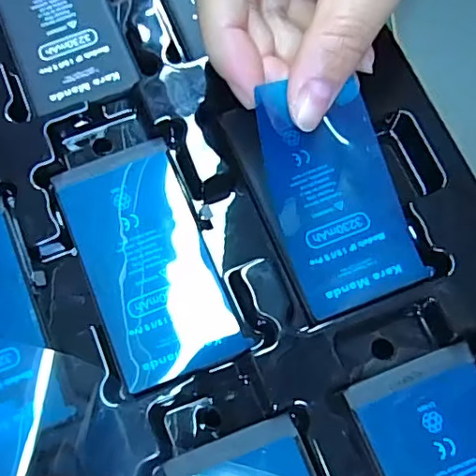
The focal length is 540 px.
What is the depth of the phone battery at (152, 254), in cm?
19.0
